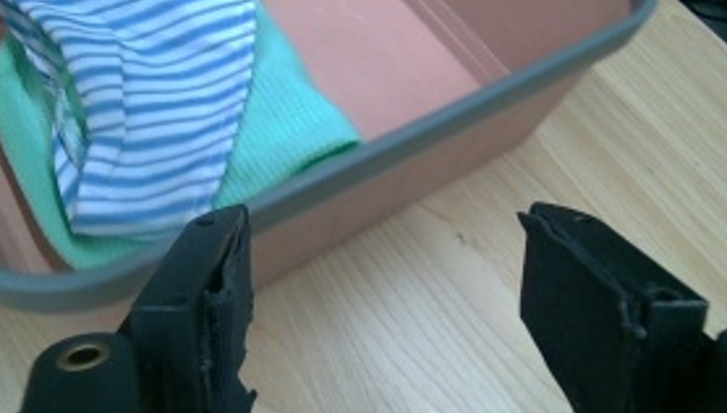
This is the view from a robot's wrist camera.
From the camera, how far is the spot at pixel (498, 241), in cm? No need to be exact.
26 centimetres.
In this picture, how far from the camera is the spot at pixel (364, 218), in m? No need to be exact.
0.23 metres.
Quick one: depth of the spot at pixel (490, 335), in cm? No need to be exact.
24 centimetres.
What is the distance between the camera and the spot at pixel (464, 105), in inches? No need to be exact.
7 inches.
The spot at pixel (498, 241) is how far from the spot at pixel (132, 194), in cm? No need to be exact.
16 centimetres.
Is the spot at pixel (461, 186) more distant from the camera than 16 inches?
No.
